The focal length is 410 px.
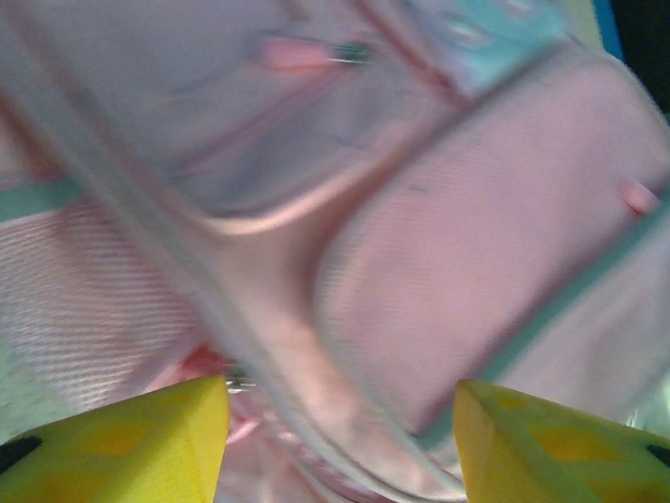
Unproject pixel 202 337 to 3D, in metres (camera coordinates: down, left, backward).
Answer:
(0.033, 0.051, -0.156)

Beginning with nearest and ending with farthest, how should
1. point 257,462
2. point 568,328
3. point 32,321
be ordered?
1. point 32,321
2. point 257,462
3. point 568,328

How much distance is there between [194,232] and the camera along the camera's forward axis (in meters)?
0.155

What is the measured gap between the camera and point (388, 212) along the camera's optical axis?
17.3 cm

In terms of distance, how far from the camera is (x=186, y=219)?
15.5 centimetres

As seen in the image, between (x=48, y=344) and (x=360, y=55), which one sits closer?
(x=48, y=344)

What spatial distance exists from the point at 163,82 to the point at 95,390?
0.121 meters

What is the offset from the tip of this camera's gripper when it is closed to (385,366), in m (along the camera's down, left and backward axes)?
(0.015, -0.020, -0.081)

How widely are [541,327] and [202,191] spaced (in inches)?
6.39

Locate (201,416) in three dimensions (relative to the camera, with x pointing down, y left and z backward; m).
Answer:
(0.032, 0.026, -0.078)

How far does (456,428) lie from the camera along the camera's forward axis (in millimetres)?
93

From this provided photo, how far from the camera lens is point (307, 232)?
16.4cm

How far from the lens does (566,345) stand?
0.192 metres

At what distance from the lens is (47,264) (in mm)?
148

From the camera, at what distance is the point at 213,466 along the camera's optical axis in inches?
3.39

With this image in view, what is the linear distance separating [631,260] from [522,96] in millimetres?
98

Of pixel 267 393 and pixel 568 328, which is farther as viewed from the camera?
pixel 568 328

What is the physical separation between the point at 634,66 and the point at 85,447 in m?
0.730

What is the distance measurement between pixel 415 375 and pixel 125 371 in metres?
0.117

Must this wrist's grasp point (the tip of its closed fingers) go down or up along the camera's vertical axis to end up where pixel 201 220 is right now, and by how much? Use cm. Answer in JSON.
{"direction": "up", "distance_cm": 4.6}

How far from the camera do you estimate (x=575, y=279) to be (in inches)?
7.81

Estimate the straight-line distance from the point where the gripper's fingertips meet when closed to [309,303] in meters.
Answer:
0.074

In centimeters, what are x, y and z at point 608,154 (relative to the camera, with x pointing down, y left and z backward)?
(-5.1, -14.4, -21.3)

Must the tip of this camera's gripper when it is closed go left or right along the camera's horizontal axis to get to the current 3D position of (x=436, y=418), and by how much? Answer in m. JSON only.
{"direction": "right", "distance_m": 0.042}

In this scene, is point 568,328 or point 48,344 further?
point 568,328

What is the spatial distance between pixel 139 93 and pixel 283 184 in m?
0.065

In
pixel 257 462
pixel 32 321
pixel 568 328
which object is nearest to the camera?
pixel 32 321
